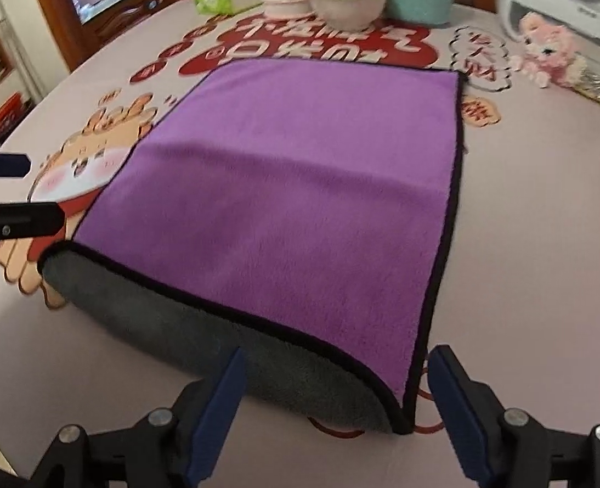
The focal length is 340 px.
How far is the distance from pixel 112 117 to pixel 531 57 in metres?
0.527

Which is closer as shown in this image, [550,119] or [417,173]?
[417,173]

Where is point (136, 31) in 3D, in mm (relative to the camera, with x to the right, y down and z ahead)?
(-385, -482, 583)

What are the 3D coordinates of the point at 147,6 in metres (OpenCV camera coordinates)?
(-0.813, -1.211, 1.265)

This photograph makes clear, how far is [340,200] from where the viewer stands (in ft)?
0.748

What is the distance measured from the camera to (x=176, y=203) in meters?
0.248

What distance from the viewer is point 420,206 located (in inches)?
8.53

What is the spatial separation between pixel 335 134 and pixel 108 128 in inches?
10.98

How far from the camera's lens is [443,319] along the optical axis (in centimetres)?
17.7

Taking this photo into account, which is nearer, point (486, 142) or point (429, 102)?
point (486, 142)

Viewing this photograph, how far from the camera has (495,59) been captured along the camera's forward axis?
0.340 meters

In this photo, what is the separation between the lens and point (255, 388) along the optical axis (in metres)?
0.165

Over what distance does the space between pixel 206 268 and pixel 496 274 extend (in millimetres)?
187

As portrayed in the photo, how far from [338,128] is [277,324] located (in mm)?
175

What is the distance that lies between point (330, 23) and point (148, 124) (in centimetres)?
27.7

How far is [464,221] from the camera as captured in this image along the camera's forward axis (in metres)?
0.211

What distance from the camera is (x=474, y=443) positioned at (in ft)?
0.187

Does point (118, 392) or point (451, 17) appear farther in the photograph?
point (451, 17)

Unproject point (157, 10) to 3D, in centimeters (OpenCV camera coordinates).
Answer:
(-78.6, -122.3, 133.3)

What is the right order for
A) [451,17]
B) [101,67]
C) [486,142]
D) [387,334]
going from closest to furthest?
[387,334], [486,142], [451,17], [101,67]

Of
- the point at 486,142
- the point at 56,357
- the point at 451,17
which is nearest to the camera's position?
the point at 56,357

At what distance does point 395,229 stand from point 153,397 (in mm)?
186

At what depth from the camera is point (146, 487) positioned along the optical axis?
4.8cm
